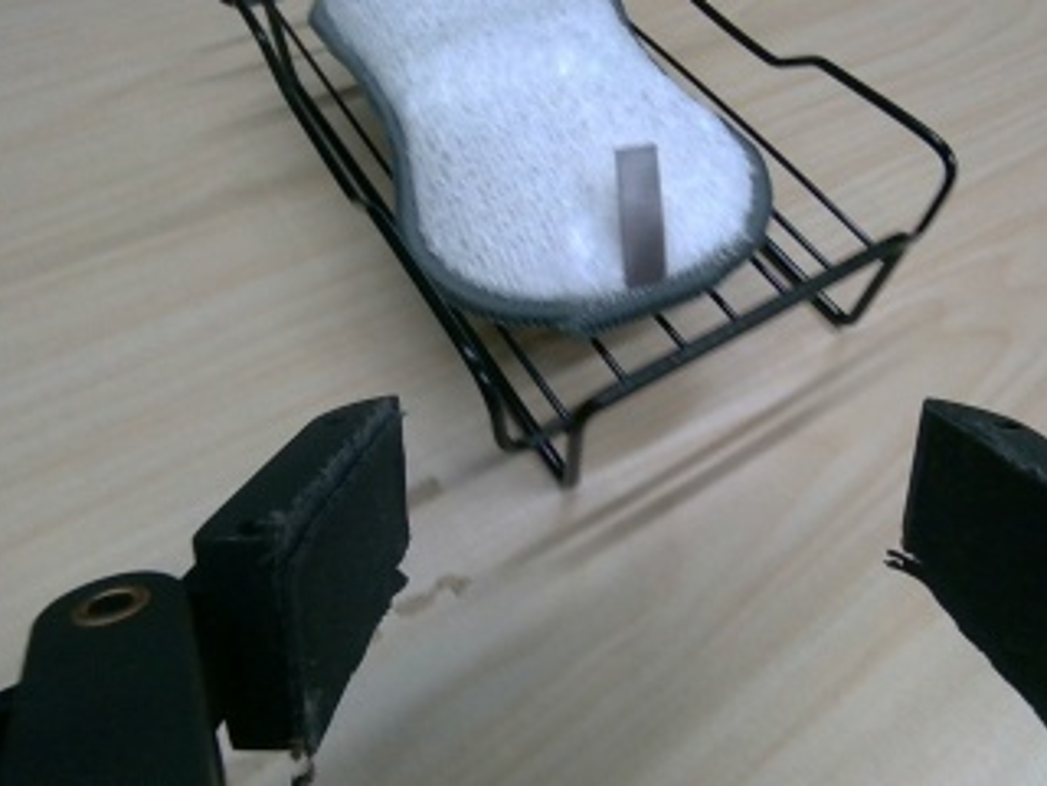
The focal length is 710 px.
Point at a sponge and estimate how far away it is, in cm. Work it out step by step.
Position in the image: (515, 86)
Edge pixels: (396, 196), (667, 79)
Size in pixels = √((667 - 396)² + (196 - 79)²) = 295 px
True size ≈ 8.3 cm
Distance from the camera = focal length · true size / size in pixels = 710 · 8.3 / 295 = 20.0 cm
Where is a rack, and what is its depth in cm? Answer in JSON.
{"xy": [525, 381], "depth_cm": 20.6}
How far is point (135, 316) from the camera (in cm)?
20.6
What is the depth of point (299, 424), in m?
0.192
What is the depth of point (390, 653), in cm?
16.5
